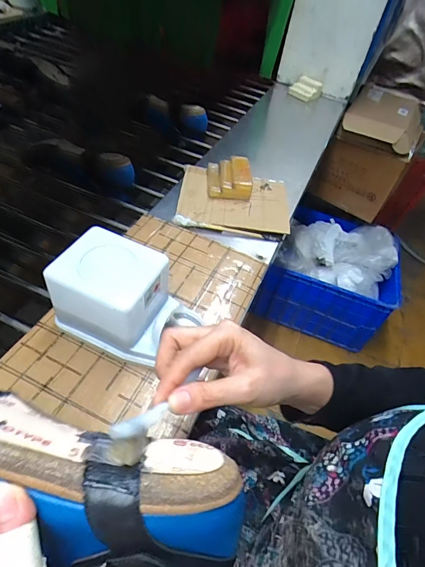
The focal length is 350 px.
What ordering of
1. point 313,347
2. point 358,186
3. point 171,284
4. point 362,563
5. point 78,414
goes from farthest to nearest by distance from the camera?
point 313,347
point 358,186
point 171,284
point 78,414
point 362,563

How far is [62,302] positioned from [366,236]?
4.317 ft

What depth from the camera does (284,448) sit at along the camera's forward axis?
45.4cm

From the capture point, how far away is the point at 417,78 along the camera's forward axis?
192.7 cm

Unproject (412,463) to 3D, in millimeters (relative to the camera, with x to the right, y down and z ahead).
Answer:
(107, 96, 189)

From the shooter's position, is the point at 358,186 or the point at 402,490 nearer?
the point at 402,490

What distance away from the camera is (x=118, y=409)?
15.50 inches

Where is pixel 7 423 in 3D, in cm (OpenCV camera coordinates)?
(-11.8, 8.0, 20.2)

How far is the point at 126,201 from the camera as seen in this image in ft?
2.358

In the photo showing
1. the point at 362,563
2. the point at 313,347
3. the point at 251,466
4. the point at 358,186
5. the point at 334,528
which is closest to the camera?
the point at 362,563

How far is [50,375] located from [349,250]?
122.9 cm

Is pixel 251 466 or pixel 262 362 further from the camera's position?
pixel 251 466

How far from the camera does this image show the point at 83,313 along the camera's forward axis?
398mm

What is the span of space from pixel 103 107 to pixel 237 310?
0.816 m

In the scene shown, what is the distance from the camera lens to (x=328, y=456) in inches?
9.45

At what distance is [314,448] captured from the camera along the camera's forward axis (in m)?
0.462

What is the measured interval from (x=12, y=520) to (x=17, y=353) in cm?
29.6

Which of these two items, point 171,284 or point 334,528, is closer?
point 334,528

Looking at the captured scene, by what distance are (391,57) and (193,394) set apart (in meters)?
2.217

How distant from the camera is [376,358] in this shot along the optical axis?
4.820 feet

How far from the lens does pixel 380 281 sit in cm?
135.6

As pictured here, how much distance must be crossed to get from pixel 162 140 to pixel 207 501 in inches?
37.57

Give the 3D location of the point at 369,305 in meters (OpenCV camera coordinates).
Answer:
(0.566, 0.079, 1.272)
